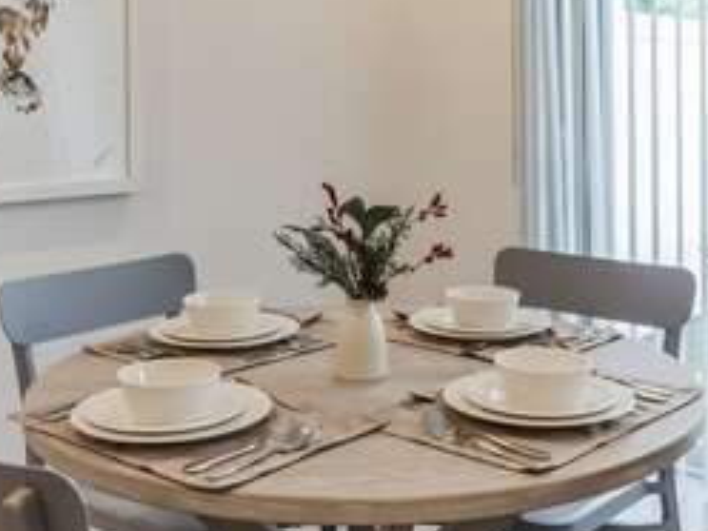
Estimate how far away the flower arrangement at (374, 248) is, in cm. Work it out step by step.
Edges: (272, 235), (454, 251)
Real size ~ 30.0 cm
Apparent size = sqrt((454 - 272)**2 + (251 - 235)**2) = 183 px
Focal length ~ 1030 px
Distance from the camera = focal length * real size / apparent size = 1030 * 30.0 / 183 = 168.9 cm
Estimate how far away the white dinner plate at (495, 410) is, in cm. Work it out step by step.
Edges: (441, 396), (636, 407)
Real size ~ 28.5 cm
Apparent size = sqrt((636 - 441)**2 + (407 - 396)**2) = 195 px
Distance from the camera = focal length * real size / apparent size = 1030 * 28.5 / 195 = 150.5 cm
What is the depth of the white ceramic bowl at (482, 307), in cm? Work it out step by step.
Edges: (445, 306), (520, 306)
Real size ~ 14.3 cm
Apparent size = 520 - 445 = 75 px
Distance from the camera = focal length * real size / apparent size = 1030 * 14.3 / 75 = 196.4 cm
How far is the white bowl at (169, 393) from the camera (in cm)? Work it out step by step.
Edges: (118, 380), (221, 380)
Real size ~ 14.1 cm
Apparent size = 221 - 118 = 103 px
Distance from the camera = focal length * real size / apparent size = 1030 * 14.1 / 103 = 141.0 cm
